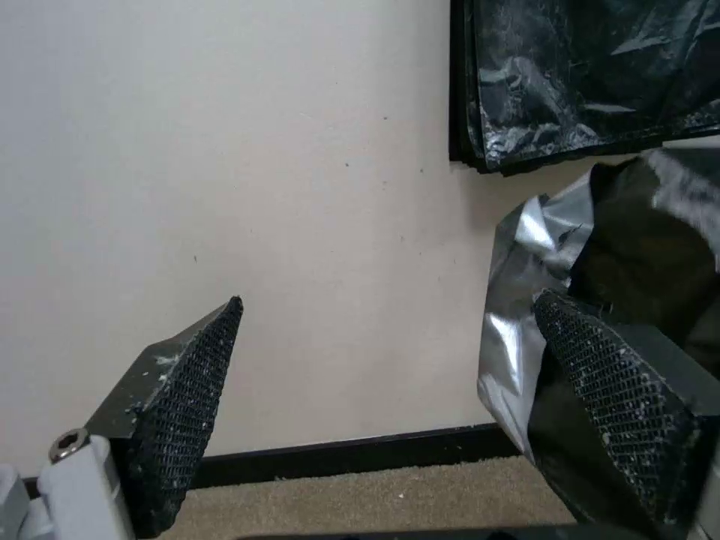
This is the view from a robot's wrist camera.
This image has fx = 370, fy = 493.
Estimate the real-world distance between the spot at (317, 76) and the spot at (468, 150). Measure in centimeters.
22.1 centimeters
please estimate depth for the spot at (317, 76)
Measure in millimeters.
504 millimeters
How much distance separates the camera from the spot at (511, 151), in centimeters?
41.7 centimeters
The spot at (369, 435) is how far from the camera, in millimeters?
662 millimeters
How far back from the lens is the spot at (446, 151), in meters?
0.519 meters
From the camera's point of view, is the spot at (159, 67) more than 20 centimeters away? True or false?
true
